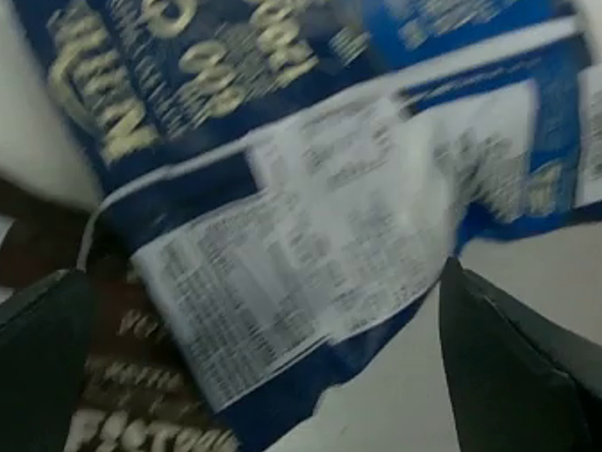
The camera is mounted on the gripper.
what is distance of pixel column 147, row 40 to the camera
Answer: 19.1 cm.
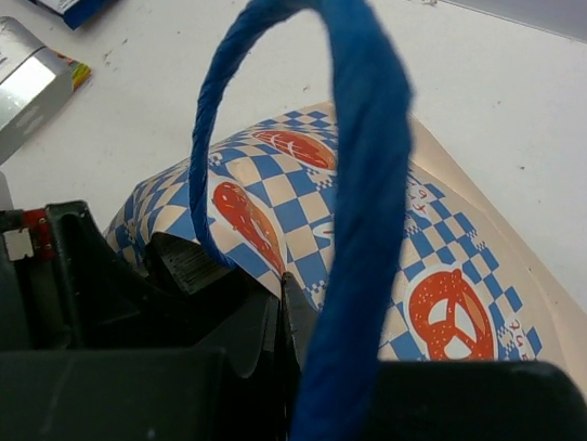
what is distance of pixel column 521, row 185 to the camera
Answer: 46.1 cm.
